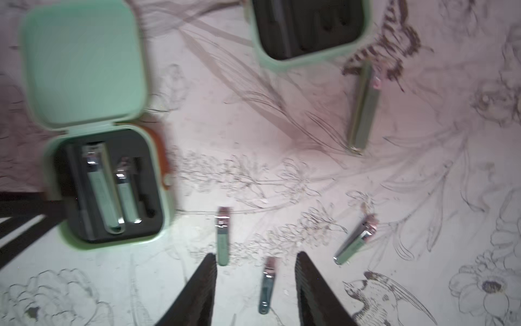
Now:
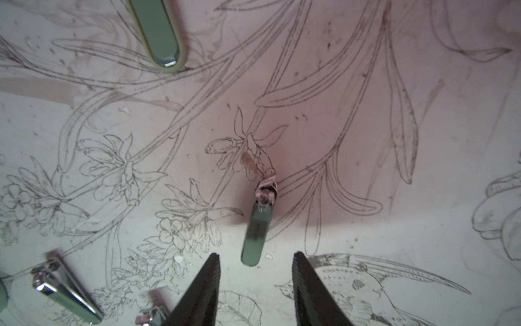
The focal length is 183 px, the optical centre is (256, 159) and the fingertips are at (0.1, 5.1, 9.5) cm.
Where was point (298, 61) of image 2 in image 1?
[405, 175]
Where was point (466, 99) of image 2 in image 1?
[463, 223]
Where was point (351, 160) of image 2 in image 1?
[409, 228]
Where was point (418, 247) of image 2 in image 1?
[421, 287]
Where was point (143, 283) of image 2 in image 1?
[268, 250]
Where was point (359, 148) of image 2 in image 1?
[414, 224]
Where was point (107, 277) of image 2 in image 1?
[248, 238]
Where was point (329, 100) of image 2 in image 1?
[411, 197]
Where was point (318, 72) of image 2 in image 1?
[411, 183]
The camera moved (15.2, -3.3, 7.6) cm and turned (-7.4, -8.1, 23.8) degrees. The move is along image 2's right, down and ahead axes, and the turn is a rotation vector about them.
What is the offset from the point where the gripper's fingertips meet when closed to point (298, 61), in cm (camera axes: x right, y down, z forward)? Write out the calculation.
In image 1: (405, 175)
Lens distortion: small
Corrected for the turn = (405, 175) rotated by (7.4, 8.1, -23.8) degrees = (444, 75)
Disparity in x = 444 - 298 = 146 px
Pixels from centre = 444 - 256 = 188 px
Depth = (focal length * move right - pixels from centre * move ahead) / disparity = (183 * 15.2 - 188 * 7.6) / 146 = (2781.6 - 1428.8) / 146 = 1352.8 / 146 = 9.3 cm
Right of the camera ≈ 2.1 cm
Down from the camera ≈ -4.6 cm
From the fingertips = (right, down, depth) - fingertips = (2.1, -4.6, 9.3) - (0.1, 5.1, 9.5) = (2.0, -9.7, -0.2) cm
If I closed now, would that point be between the fingertips? no
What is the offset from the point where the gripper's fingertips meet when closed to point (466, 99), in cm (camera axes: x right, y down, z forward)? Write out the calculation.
In image 1: (463, 223)
Lens distortion: small
Corrected for the turn = (463, 223) rotated by (7.4, 8.1, -23.8) degrees = (537, 97)
Disparity in x = 537 - 466 = 71 px
Pixels from centre = 537 - 256 = 281 px
Depth = (focal length * move right - pixels from centre * move ahead) / disparity = (183 * 15.2 - 281 * 7.6) / 71 = (2781.6 - 2135.6) / 71 = 646 / 71 = 9.1 cm
Right of the camera ≈ 10.5 cm
Down from the camera ≈ -2.7 cm
From the fingertips = (right, down, depth) - fingertips = (10.5, -2.7, 9.1) - (0.1, 5.1, 9.5) = (10.4, -7.8, -0.4) cm
If I closed now, would that point be between the fingertips? no
